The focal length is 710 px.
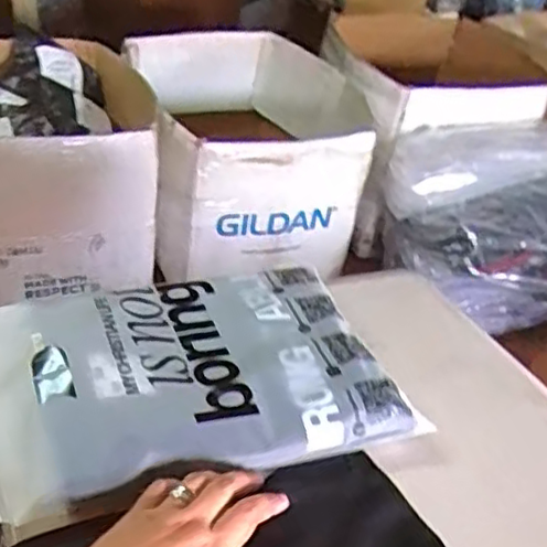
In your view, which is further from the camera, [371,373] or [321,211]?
[321,211]

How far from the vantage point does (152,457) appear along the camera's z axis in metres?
0.49

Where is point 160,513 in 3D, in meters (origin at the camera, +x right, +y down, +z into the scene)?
(-0.073, 0.157, 0.448)

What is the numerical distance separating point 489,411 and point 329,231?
3.756ft

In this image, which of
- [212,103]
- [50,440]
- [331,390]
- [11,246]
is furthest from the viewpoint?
[212,103]

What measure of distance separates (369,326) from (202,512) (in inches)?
12.35

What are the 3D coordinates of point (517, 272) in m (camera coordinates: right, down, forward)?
(0.551, 0.009, 1.745)

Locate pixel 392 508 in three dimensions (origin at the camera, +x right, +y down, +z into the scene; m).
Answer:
(0.085, 0.170, 0.511)

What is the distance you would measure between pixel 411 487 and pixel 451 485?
35 millimetres

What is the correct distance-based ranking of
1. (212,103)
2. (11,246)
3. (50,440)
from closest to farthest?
1. (50,440)
2. (11,246)
3. (212,103)

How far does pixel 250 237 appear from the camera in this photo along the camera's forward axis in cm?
165.5

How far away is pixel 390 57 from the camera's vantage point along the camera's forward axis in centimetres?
230.2

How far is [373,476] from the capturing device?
535 mm

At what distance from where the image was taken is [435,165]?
161.7 centimetres

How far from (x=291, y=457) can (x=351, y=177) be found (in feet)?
3.88

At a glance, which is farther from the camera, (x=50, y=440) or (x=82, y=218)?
(x=82, y=218)

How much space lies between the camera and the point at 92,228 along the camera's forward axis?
1488mm

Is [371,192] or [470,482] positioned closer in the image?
[470,482]

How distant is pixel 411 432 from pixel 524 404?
0.11 m

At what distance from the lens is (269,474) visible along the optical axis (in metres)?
0.52

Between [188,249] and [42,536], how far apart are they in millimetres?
1169

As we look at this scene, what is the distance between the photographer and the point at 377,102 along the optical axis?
1819mm

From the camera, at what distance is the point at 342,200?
1.70m
